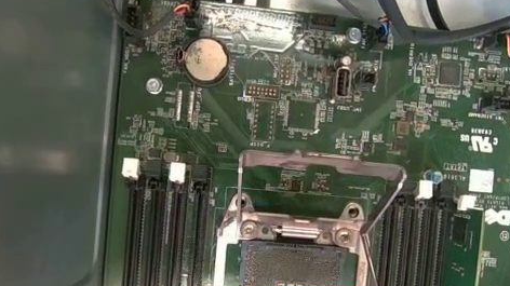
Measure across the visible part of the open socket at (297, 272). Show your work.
Physical size ≈ 5.7 cm
Endpoints: (240, 272), (354, 272)
Size in the image = 354 - 240 = 114 px
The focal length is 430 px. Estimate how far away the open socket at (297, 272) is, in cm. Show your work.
Depth = focal length * physical size / size in the image = 430 * 5.7 / 114 = 21.5 cm
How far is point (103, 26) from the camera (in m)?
0.183
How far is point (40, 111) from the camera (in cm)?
13.6
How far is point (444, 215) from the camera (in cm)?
21.5
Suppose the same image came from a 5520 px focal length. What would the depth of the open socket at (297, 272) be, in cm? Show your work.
Depth = focal length * physical size / size in the image = 5520 * 5.7 / 114 = 276.0 cm
